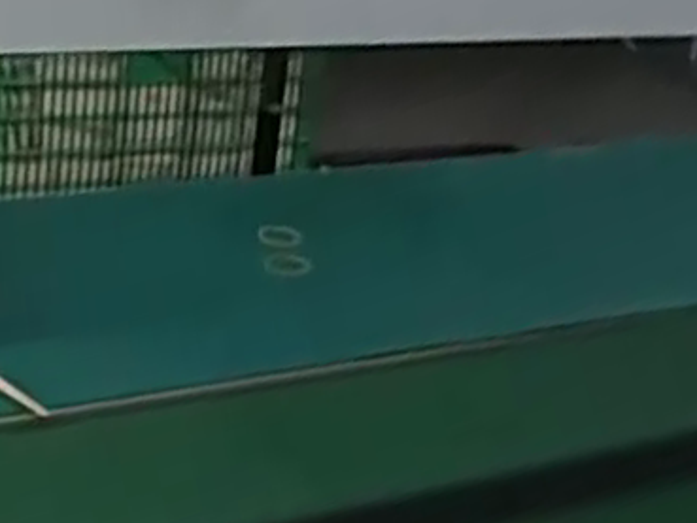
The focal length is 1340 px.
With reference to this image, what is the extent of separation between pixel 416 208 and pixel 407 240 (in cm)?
3.8

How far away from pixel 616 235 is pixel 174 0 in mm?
803

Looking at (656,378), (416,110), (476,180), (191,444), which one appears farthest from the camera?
(416,110)

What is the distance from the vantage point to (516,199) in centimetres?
134.9

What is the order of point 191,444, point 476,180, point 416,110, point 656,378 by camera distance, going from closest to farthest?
point 191,444, point 656,378, point 476,180, point 416,110

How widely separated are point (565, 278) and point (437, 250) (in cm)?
18.0

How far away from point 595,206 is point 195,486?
1.583ft

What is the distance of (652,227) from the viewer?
1.186m

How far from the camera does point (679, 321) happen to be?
45.35 inches

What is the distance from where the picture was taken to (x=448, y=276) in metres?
1.428

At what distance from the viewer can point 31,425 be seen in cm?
100.3

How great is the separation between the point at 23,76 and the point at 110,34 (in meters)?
1.663

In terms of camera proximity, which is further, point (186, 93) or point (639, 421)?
point (186, 93)

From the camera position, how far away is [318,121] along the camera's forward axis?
2.263m

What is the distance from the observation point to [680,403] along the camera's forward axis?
3.902ft

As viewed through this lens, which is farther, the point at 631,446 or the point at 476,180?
the point at 476,180

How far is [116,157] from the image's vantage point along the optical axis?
7.275 ft

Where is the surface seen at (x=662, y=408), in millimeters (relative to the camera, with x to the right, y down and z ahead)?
(269, 126, 1212)

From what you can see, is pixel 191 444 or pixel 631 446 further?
pixel 631 446

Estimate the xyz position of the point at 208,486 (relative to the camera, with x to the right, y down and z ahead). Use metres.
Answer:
(-0.102, 0.163, 0.982)

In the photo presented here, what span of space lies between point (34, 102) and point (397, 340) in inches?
34.98

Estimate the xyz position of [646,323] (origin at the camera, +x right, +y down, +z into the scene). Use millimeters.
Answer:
(253, 52, 1189)

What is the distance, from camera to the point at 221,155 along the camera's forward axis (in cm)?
220.1
